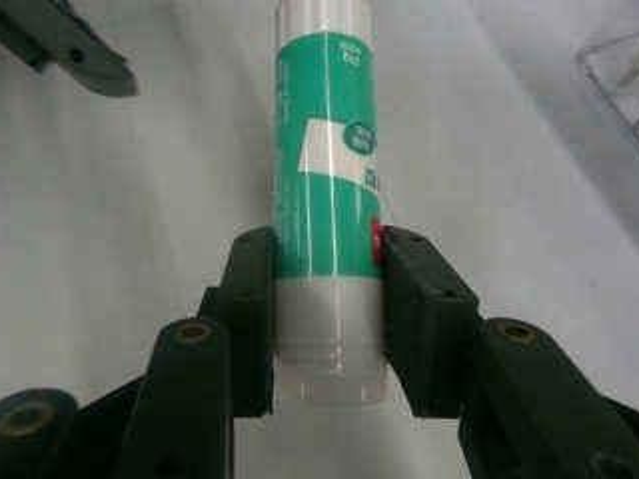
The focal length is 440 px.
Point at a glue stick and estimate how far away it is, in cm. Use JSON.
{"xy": [328, 284], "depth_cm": 7.8}
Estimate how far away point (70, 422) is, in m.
0.06
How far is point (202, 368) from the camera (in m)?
0.06
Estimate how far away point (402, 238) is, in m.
0.09
